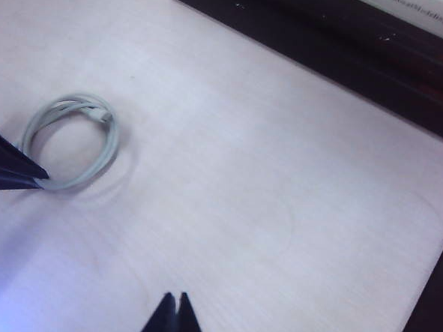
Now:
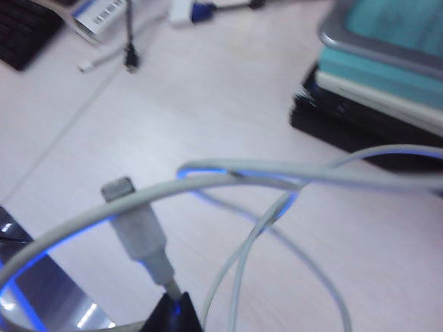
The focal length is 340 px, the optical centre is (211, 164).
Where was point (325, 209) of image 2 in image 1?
[205, 110]
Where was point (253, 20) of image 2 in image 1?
out of view
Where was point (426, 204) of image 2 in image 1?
[333, 103]
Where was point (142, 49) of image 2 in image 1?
out of view
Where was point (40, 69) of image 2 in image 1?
out of view
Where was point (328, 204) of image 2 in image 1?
[210, 103]
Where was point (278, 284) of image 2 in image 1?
[131, 212]
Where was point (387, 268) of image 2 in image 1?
[276, 186]
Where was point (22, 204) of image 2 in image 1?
out of view
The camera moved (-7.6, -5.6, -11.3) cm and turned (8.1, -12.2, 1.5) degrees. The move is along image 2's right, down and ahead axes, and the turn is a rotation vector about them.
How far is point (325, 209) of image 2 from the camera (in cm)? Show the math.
Match in image 1: (205, 110)
Lens distortion: small
With the camera's turn undone = (205, 110) rotated by (-8.1, 12.2, -1.5) degrees = (277, 157)
Shift in y = 157 - 209 = -52 px
Pixels from centre = 157 - 164 = -7 px
Depth = (focal length * move down - pixels from centre * move ahead) / shift = (340 * (-5.6) - (-7) * (-11.3)) / (-52) = (-1904 - 79.1) / (-52) = -1983.1 / (-52) = 38.1 cm
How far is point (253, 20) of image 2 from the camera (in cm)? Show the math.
Match in image 1: out of view, so can't triangulate
Depth by eye ≈ 54.7 cm
